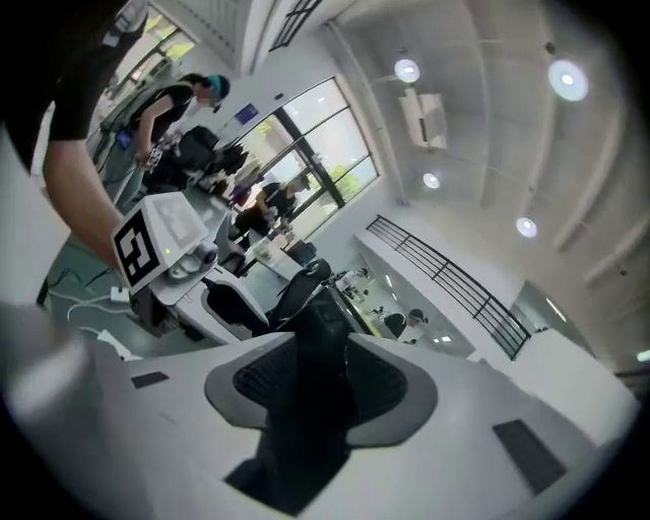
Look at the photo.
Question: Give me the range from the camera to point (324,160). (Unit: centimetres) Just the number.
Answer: 411

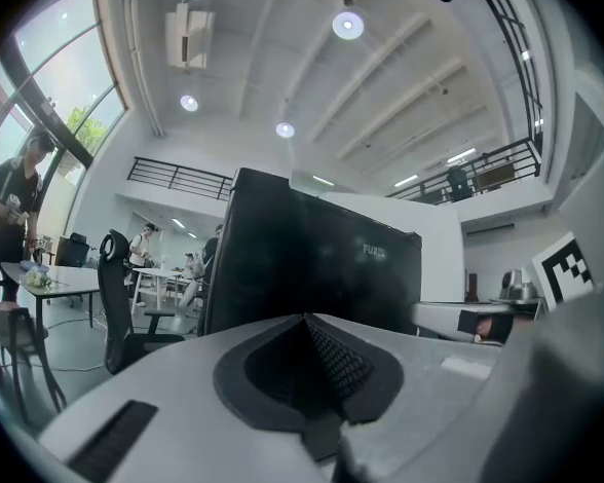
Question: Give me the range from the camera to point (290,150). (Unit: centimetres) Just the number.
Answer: 530

